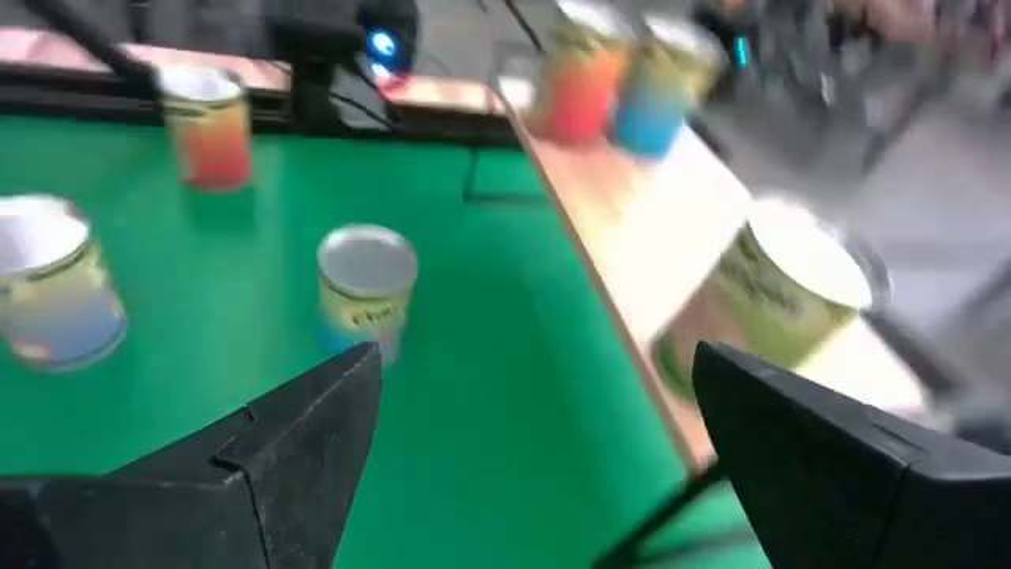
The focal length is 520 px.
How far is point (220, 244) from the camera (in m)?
0.471
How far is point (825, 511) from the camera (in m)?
0.070
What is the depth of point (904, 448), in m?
0.063
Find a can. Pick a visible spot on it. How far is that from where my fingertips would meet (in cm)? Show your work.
Where the fingertips would meet: pixel (547, 375), depth ~ 10.9 cm
Can: pixel (60, 307), depth ~ 31.8 cm
Ahead = object depth - fingertip depth = 31.8 - 10.9 = 20.9 cm
Right of the fingertips ~ -28.3 cm
Down from the fingertips ~ -0.6 cm
Distance = sqrt(ahead**2 + right**2 + down**2) = sqrt(20.9**2 + (-28.3)**2 + (-0.6)**2) = 35.2 cm
